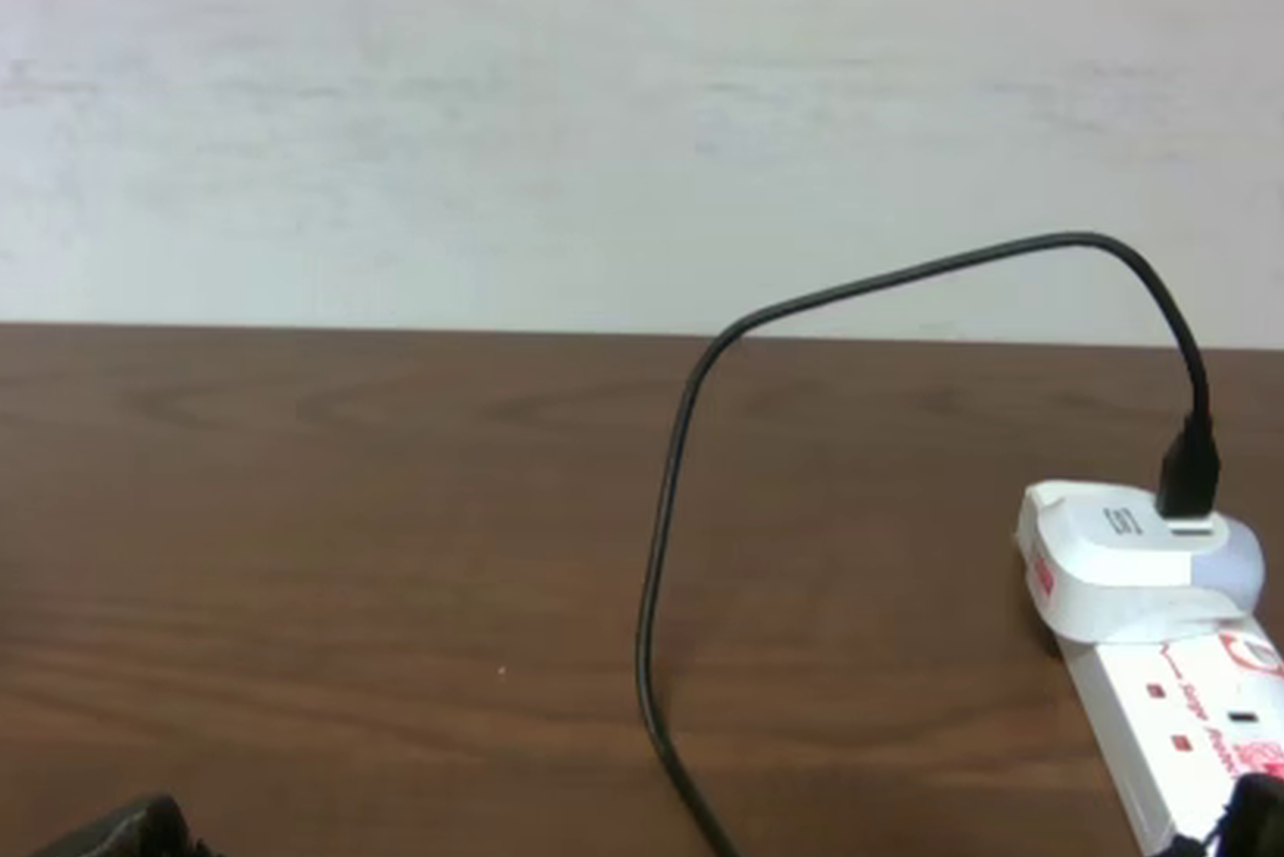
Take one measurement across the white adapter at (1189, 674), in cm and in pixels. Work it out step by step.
Actual span: about 6.4 cm
Edges: (1092, 722), (1266, 637)
Span in the image = sqrt((1266 - 1092)^2 + (722 - 637)^2) = 194 px
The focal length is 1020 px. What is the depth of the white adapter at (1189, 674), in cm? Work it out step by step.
Distance from the camera = focal length * actual span / span in the image = 1020 * 6.4 / 194 = 33.6 cm
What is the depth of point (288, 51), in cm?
54.4
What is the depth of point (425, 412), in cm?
52.3
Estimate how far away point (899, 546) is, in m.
0.412
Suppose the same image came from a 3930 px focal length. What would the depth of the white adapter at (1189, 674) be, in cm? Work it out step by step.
Distance from the camera = focal length * actual span / span in the image = 3930 * 6.4 / 194 = 129.6 cm
